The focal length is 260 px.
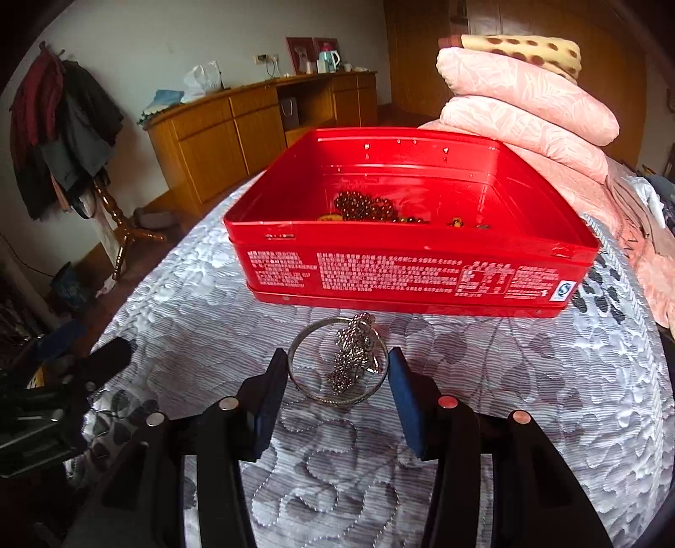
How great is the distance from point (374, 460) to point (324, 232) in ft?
0.390

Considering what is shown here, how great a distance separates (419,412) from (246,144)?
1.724m

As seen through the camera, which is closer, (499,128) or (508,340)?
(508,340)

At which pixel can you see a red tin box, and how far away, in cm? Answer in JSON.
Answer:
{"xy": [405, 274], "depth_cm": 14.3}

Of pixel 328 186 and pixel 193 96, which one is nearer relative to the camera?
pixel 328 186

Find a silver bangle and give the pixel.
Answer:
(304, 337)

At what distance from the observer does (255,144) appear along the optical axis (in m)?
1.437

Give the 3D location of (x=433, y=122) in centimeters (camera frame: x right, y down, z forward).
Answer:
(33.7, -58.0, 73.5)

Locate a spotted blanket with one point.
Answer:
[523, 51]

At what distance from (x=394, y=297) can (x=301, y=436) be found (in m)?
0.098

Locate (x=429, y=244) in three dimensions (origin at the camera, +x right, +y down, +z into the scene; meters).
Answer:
(0.046, -0.022, 0.124)

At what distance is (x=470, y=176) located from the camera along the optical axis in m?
0.292

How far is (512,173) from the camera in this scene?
225mm

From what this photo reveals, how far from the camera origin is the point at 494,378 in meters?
0.128

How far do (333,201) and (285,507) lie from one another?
0.920ft

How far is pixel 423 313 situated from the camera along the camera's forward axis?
0.544 ft

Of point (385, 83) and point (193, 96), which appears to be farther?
point (385, 83)

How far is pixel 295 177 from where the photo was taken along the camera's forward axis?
0.811ft

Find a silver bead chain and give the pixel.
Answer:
(352,358)

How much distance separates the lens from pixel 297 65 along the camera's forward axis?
1744 millimetres

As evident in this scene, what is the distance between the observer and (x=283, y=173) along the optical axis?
8.72 inches
